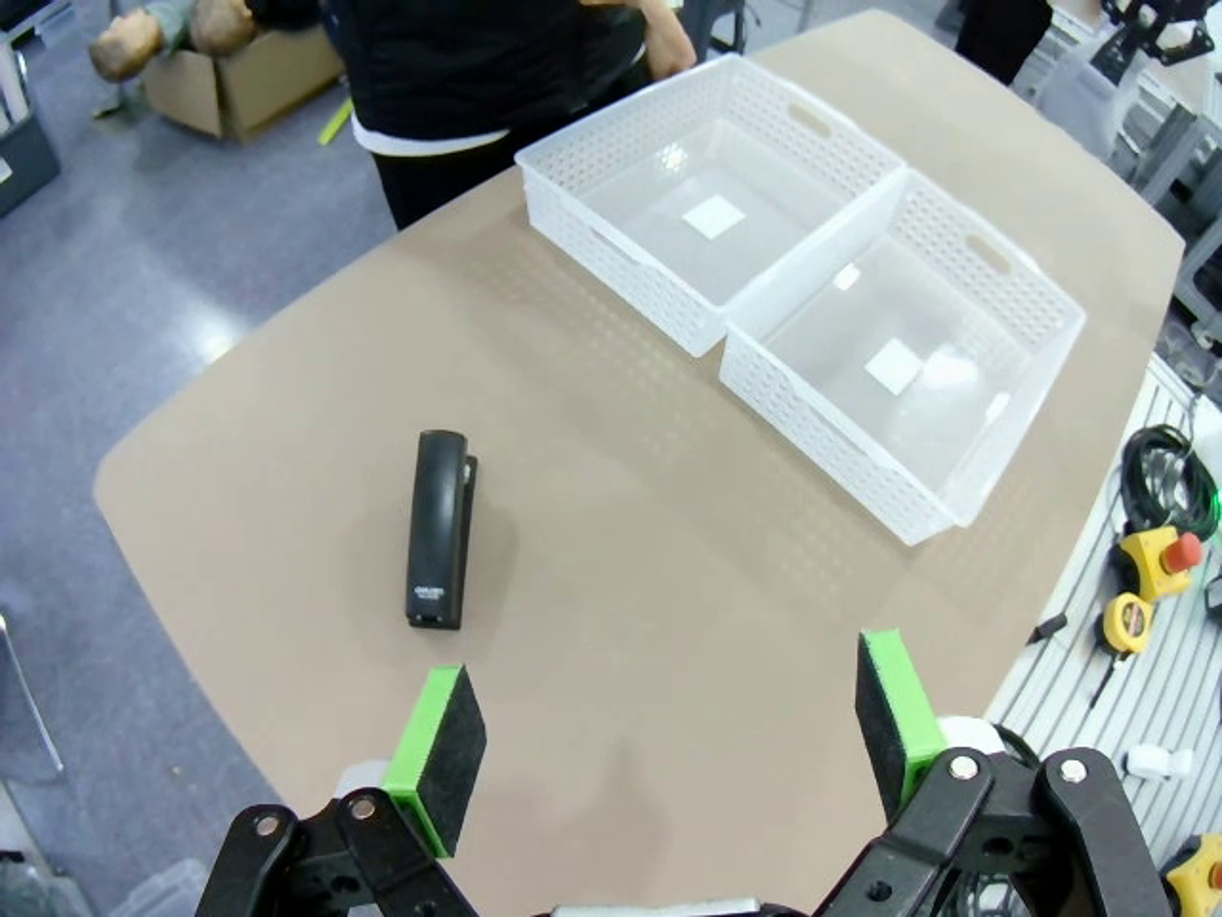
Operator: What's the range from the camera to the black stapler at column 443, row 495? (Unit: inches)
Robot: Depth: 15.8 in.
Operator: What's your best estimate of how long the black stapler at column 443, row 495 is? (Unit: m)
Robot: I'd say 0.118 m.
